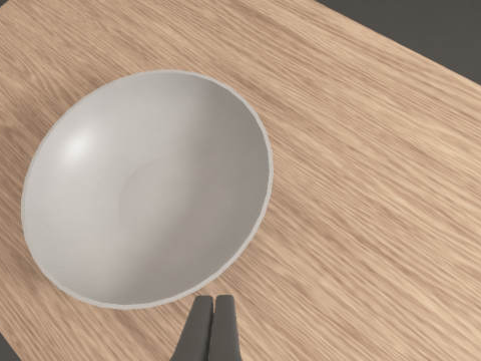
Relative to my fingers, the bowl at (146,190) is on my left.
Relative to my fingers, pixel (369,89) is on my right.
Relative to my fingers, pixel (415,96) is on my right.
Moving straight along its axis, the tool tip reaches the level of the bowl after 26.1 centimetres.
